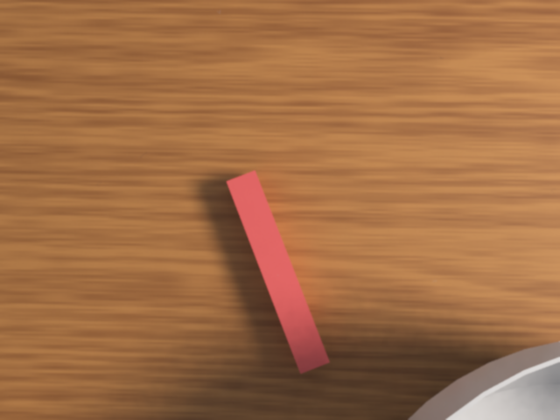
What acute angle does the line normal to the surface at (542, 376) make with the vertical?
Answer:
54°
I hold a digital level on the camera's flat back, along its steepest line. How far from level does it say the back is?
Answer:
4°
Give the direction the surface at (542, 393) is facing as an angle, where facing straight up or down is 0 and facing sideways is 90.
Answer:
0°
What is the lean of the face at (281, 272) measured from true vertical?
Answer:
90°
